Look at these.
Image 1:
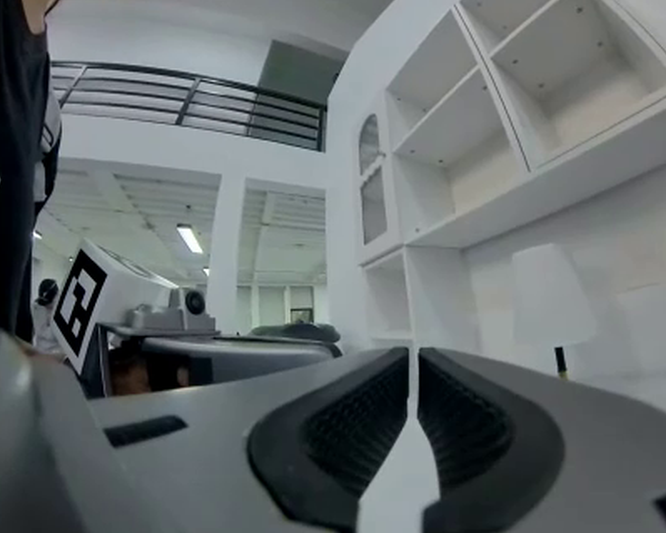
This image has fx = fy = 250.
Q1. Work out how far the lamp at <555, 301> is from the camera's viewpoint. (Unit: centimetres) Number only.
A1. 29.9

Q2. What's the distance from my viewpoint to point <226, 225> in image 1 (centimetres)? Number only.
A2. 216.7

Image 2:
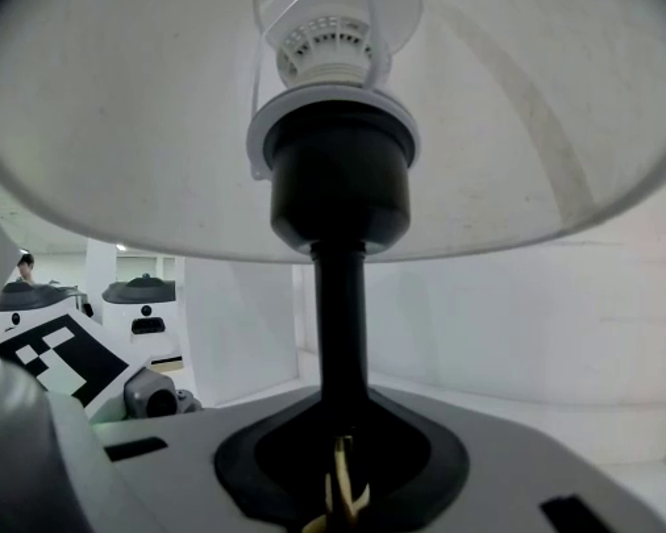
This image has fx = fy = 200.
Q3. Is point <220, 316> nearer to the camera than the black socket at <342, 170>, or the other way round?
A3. black socket at <342, 170>

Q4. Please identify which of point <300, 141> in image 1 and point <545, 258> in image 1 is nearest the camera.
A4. point <545, 258> in image 1

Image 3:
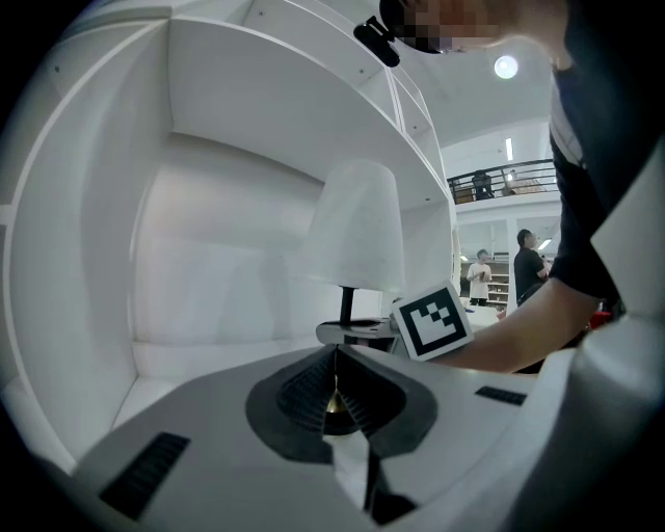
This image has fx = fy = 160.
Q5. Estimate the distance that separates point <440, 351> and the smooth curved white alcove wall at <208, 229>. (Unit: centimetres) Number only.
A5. 41.2

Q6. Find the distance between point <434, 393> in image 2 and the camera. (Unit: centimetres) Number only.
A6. 23.5

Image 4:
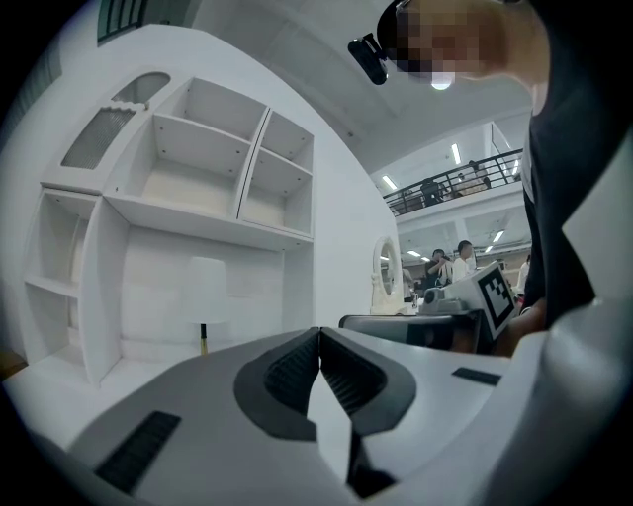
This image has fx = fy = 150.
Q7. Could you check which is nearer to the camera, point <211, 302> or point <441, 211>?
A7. point <211, 302>

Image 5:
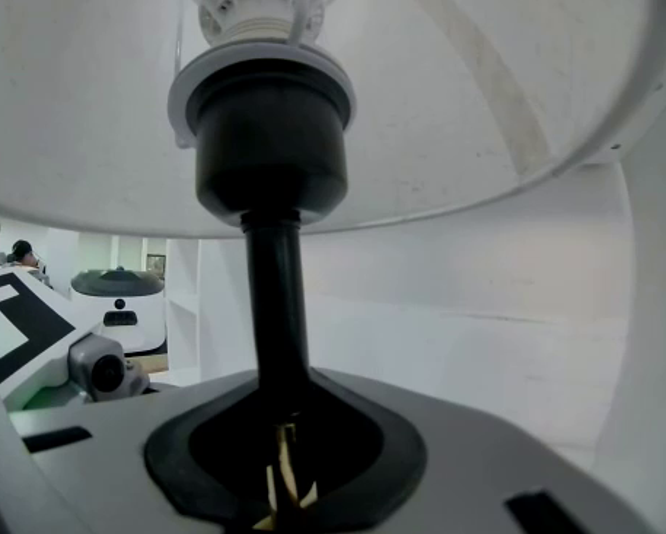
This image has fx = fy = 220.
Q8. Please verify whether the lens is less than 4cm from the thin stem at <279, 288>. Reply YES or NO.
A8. NO

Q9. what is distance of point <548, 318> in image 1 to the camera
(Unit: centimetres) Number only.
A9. 30.5

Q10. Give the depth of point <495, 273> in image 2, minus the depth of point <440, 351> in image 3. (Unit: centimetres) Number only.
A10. 8.3

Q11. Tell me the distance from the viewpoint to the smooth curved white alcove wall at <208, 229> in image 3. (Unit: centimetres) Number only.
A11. 25.9

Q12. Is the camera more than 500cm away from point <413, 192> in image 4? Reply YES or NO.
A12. NO

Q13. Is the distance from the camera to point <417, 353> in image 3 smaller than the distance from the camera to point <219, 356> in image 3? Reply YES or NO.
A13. YES

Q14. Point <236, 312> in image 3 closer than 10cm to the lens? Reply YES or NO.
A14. NO

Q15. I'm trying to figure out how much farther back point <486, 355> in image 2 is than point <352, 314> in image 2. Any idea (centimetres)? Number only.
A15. 12.3

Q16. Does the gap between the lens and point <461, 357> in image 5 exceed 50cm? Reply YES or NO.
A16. NO

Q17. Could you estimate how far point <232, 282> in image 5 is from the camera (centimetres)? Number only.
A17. 43.3

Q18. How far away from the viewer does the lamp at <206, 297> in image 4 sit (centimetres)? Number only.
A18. 32.6

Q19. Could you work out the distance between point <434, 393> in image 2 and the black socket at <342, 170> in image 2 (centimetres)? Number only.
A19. 31.1

